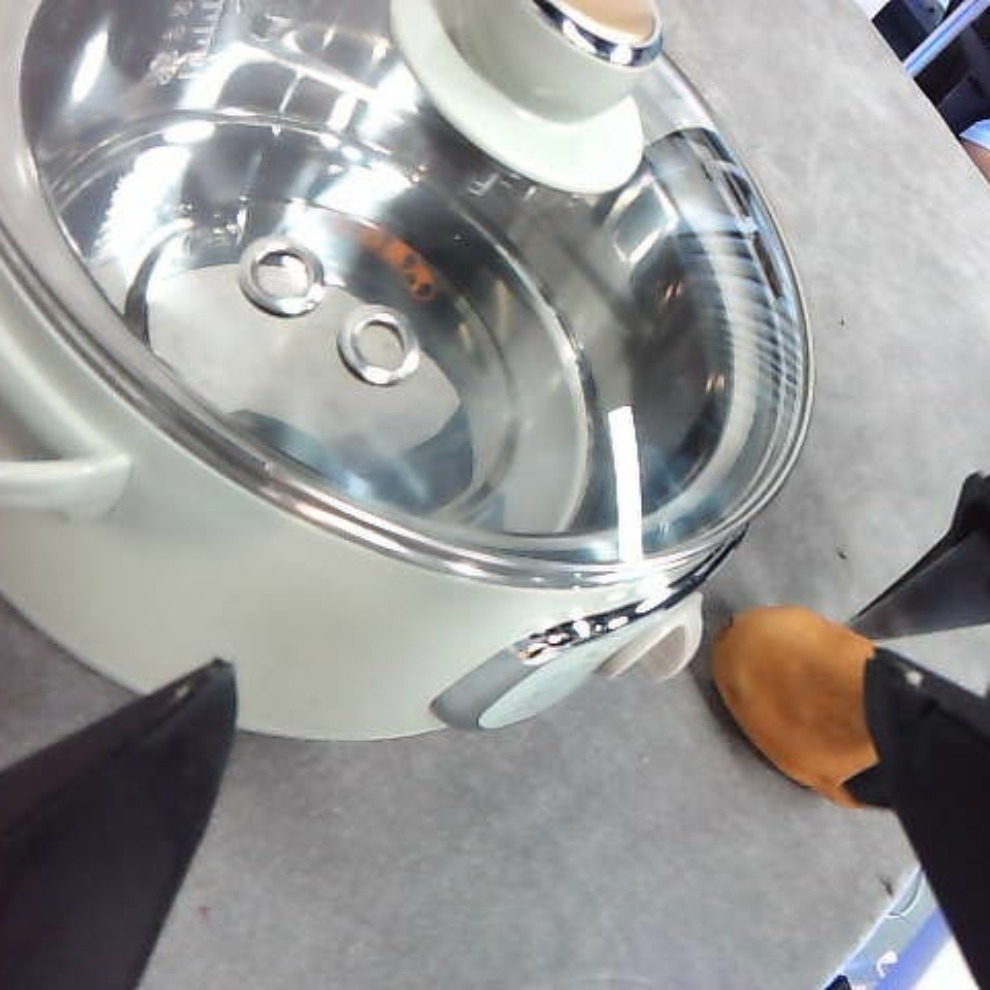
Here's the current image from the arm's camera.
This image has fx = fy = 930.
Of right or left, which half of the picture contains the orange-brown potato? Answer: right
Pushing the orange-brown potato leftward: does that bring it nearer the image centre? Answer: yes
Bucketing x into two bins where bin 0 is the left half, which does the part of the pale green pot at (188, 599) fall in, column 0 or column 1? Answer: column 0
